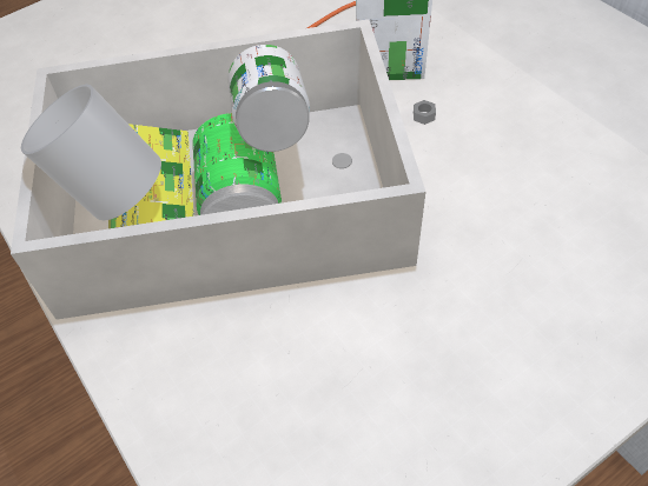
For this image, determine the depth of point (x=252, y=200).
Seen from the camera, point (x=252, y=200) lies at a depth of 69.0 cm.
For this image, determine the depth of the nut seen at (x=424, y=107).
Seen from the camera, the nut seen at (x=424, y=107) lies at a depth of 85.7 cm.
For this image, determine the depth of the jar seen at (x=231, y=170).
Seen from the camera, the jar seen at (x=231, y=170) lies at a depth of 69.3 cm.
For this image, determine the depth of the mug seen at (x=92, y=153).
Seen from the camera, the mug seen at (x=92, y=153) lies at a depth of 61.8 cm.
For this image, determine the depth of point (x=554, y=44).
Seen from the camera, point (x=554, y=44) lies at a depth of 92.6 cm.
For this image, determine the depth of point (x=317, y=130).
Seen from the camera, point (x=317, y=130) lies at a depth of 84.7 cm.
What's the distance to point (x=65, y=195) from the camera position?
The camera sees point (x=65, y=195) at a depth of 75.8 cm.
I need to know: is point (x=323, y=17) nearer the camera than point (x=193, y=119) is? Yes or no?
No
